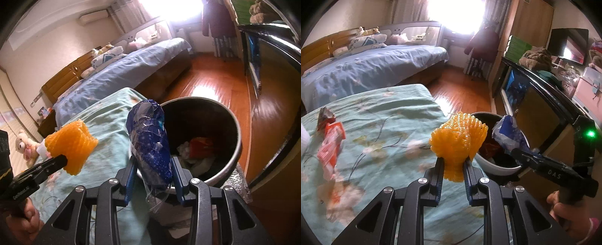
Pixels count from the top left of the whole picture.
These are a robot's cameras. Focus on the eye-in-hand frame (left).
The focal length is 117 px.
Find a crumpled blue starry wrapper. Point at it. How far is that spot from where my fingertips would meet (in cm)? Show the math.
Where the fingertips would meet: at (153, 162), depth ≈ 12.9 cm
Crumpled blue starry wrapper: at (150, 139), depth ≈ 10.8 cm
Ahead = object depth − fingertip depth = 10.8 − 12.9 = -2.1 cm
Right of the fingertips ≈ -0.3 cm
Down from the fingertips ≈ -2.7 cm
Total distance = √(ahead² + right² + down²) = √((-2.1)² + (-0.3)² + (-2.7)²) = 3.4 cm
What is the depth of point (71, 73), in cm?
182.5
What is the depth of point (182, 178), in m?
0.081
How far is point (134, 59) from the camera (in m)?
0.810
